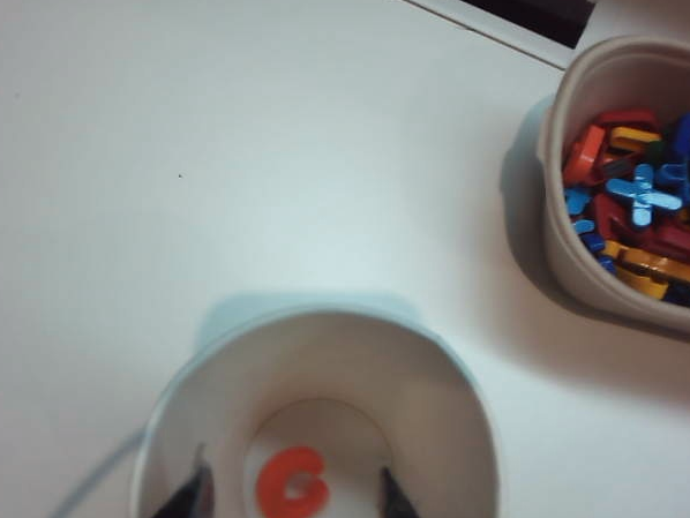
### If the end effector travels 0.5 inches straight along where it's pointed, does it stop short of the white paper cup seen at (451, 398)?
Yes.

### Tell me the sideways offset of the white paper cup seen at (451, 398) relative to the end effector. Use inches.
1.3 inches to the right.

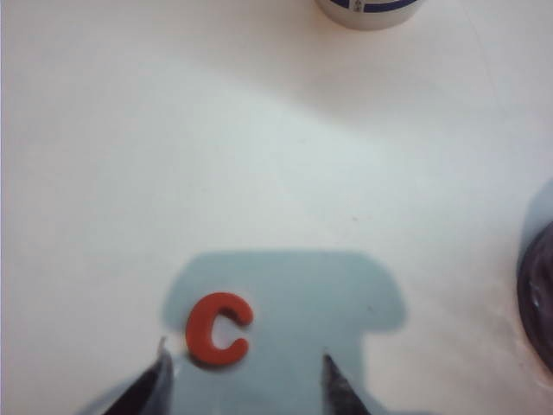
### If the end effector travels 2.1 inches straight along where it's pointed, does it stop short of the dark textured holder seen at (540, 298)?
No.

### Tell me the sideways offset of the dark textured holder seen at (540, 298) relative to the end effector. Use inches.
3.6 inches to the right.

